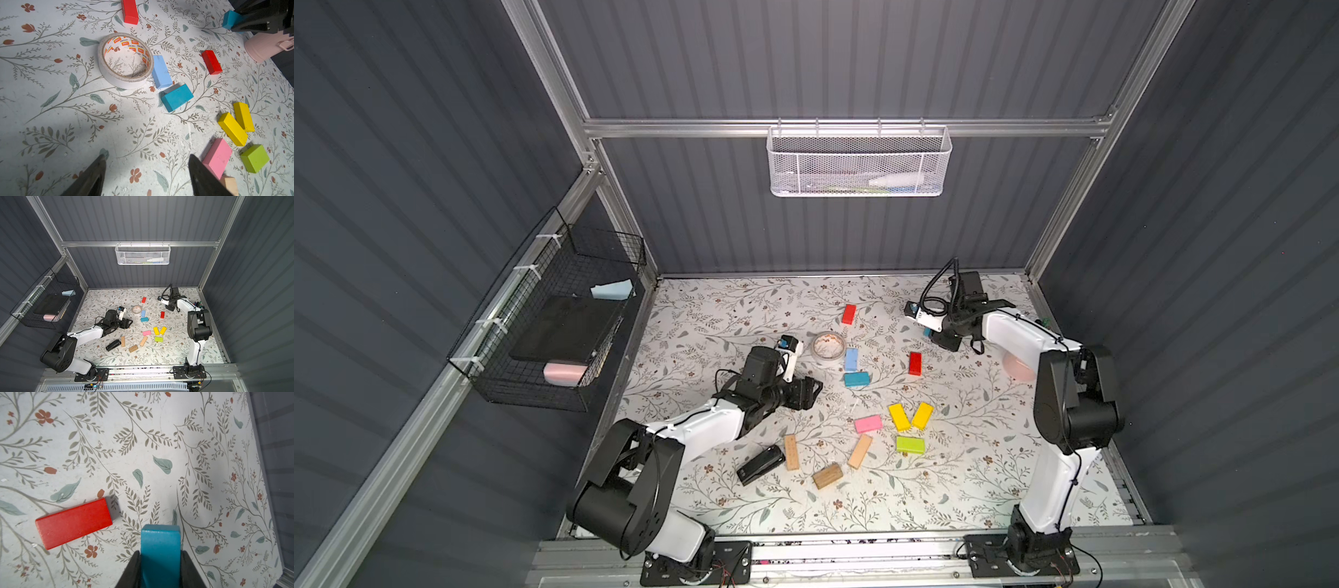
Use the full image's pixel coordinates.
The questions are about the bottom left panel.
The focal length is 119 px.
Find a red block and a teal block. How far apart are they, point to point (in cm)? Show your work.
Red block: at (73, 522), depth ≈ 11.9 cm
Teal block: at (160, 537), depth ≈ 8.1 cm
Gap across the image ≈ 8.6 cm
Depth gap = 11.9 − 8.1 = 3.8 cm
Straight-line distance = √(gap across the image² + depth gap²) = √(8.6² + 3.8²) = 9.4 cm
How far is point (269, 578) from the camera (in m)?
0.293
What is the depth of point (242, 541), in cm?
24.6
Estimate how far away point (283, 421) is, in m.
0.228
